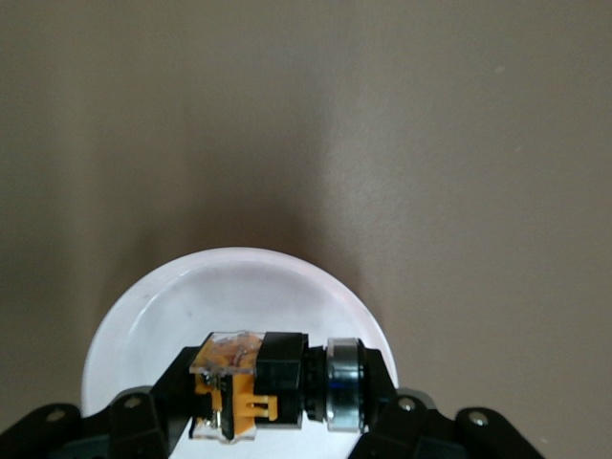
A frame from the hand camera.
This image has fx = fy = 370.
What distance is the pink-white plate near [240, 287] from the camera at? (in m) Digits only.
0.224
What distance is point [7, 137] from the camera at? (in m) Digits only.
0.217
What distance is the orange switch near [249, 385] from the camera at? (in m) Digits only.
0.128
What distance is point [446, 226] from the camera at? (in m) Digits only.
0.227
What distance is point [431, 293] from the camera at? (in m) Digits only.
0.232
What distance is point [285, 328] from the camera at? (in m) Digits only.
0.228
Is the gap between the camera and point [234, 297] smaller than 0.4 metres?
yes
